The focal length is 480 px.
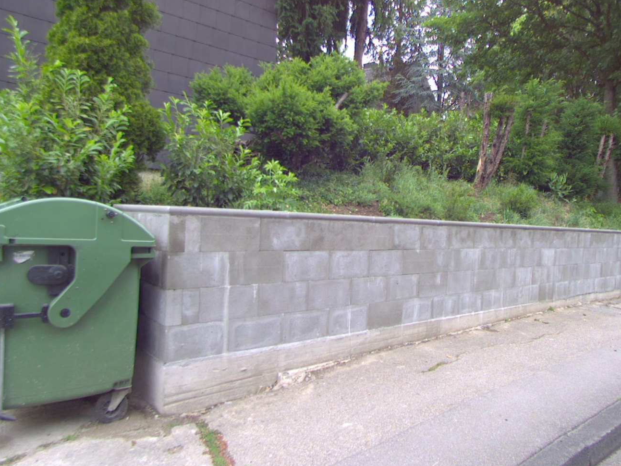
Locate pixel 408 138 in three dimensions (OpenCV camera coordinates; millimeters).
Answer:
(2143, -1972, 10177)

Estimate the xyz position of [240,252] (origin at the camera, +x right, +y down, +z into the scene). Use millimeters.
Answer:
(-527, 142, 3681)

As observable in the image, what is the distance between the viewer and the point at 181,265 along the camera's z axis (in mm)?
3406

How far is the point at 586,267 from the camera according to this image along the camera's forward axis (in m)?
7.54

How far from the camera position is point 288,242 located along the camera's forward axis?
3.99m

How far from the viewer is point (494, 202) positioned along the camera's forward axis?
9396 mm

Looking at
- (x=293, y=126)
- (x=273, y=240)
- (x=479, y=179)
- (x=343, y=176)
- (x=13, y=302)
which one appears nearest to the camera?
(x=13, y=302)

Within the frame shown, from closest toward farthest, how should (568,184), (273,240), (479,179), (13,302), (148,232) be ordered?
(13,302)
(148,232)
(273,240)
(479,179)
(568,184)

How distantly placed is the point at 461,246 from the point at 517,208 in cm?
424

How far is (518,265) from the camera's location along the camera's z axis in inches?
246

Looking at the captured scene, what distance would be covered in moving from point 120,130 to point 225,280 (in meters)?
1.79

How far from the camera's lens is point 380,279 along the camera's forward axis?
15.3 ft

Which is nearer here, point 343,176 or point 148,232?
point 148,232

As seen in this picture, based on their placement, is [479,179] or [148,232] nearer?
[148,232]

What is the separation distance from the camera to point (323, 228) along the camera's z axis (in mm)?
4177

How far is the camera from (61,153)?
4.42 metres

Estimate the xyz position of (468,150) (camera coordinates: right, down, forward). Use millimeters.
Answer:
(3896, -1958, 11508)

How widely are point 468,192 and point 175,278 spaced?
7.34m

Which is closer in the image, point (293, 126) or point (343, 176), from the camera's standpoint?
point (293, 126)

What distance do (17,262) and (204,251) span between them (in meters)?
1.14

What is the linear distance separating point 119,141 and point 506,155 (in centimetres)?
992

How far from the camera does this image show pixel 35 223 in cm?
281

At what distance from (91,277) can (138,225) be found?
1.90 feet
